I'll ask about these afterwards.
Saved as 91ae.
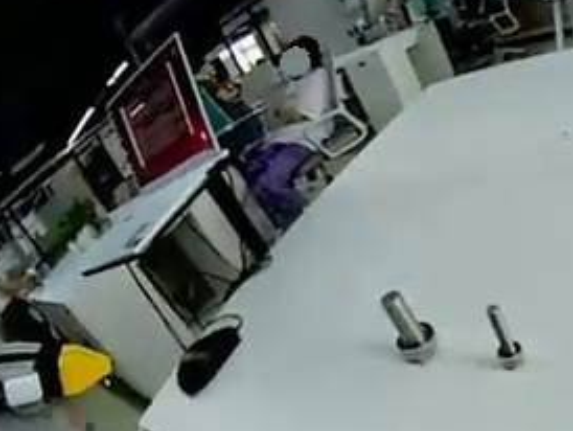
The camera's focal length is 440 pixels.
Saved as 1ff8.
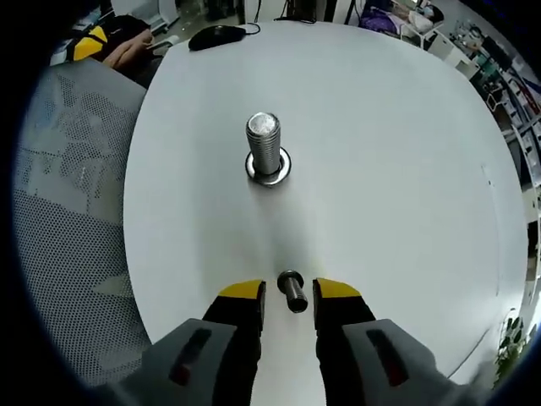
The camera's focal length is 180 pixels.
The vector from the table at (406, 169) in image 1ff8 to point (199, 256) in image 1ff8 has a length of 22.3 centimeters.
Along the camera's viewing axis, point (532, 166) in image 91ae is 53.9 centimeters out.
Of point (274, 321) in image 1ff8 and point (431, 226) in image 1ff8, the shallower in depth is point (274, 321) in image 1ff8.
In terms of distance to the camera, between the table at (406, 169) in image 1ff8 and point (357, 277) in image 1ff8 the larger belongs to the table at (406, 169) in image 1ff8.
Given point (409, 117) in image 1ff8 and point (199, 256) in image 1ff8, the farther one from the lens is point (409, 117) in image 1ff8.
